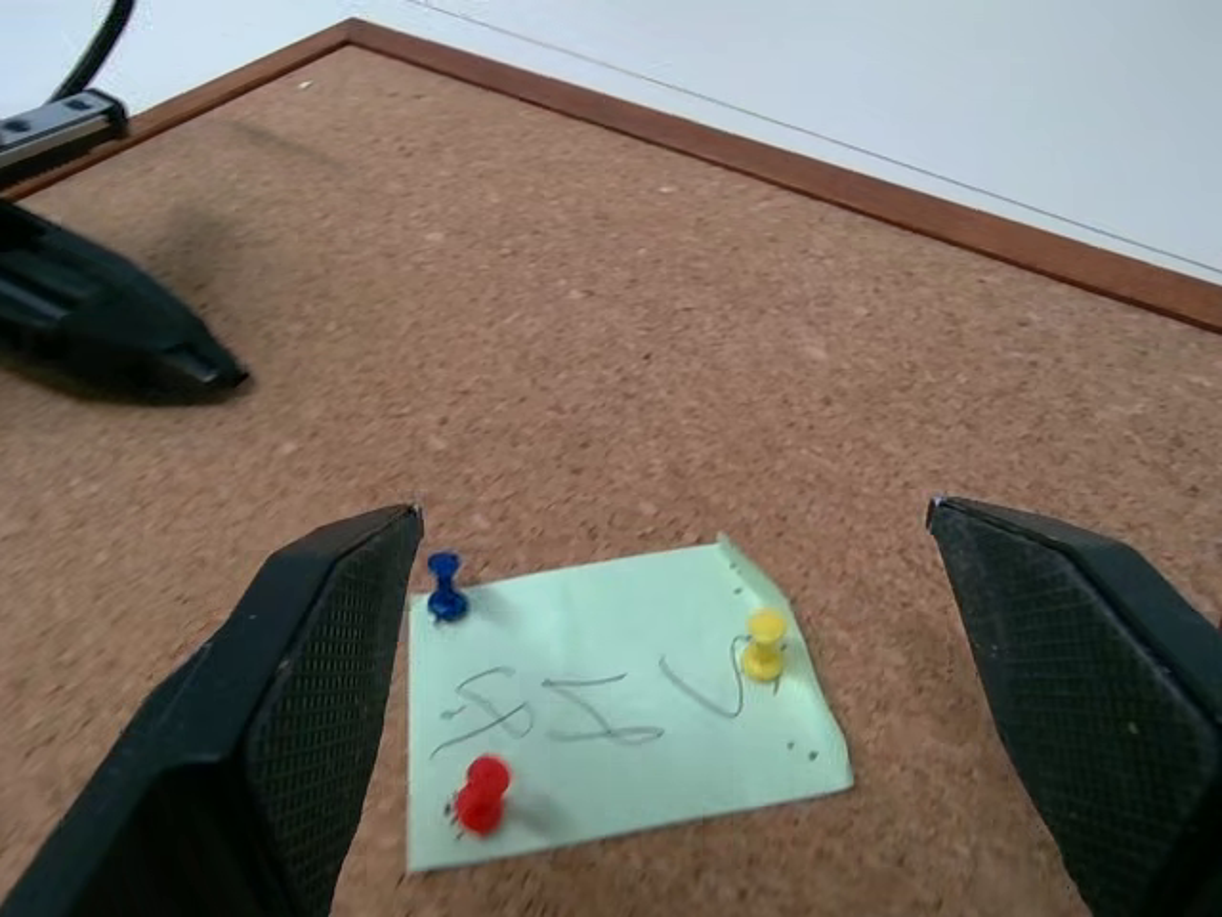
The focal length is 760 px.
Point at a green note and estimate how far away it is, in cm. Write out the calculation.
Position in the image: (611, 715)
Edges: (410, 736), (810, 662)
Size in pixels = sqrt((810 - 410)^2 + (736 - 662)^2) = 407 px
Real size ≈ 7.3 cm
Depth = focal length * real size / size in pixels = 760 * 7.3 / 407 = 13.6 cm
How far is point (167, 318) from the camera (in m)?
0.18
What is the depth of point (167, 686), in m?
0.06
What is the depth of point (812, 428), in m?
0.17
